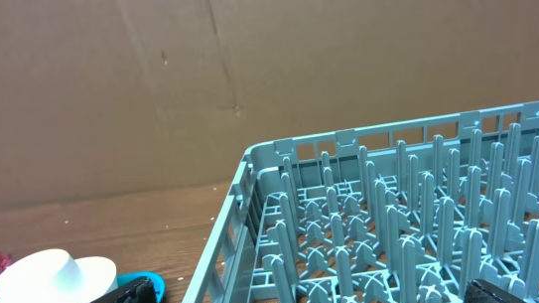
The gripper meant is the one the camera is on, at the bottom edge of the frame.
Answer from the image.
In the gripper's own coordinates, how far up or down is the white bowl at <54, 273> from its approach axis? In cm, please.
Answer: Go 13.7 cm down.
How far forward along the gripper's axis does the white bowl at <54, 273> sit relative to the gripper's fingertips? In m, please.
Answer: Approximately 0.163 m.
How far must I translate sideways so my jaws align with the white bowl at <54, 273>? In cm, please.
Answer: Should be 24.2 cm left.
